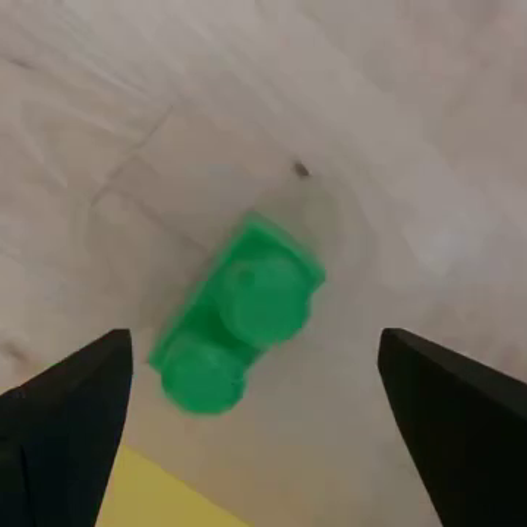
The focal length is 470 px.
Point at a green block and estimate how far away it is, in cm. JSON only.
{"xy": [245, 312], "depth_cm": 14.4}
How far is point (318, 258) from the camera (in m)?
0.171
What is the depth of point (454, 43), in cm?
14.7
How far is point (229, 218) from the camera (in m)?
0.167
